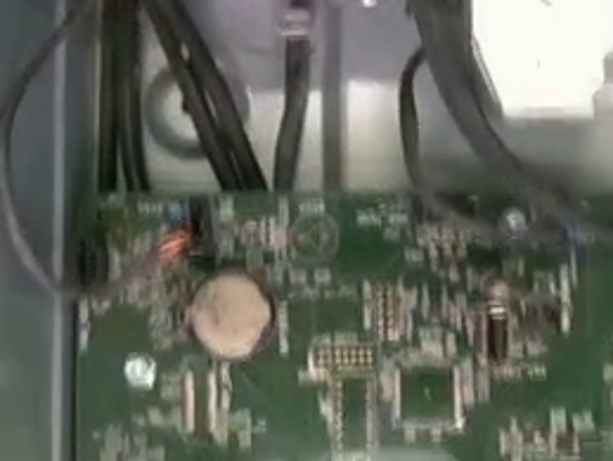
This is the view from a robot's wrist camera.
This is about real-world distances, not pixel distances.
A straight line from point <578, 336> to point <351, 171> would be 73 mm long.
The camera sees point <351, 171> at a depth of 251 mm.
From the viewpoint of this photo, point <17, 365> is 218 mm away.
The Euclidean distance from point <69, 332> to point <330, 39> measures 101 mm.
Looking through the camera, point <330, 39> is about 253 mm away.
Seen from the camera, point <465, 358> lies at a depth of 236 mm.
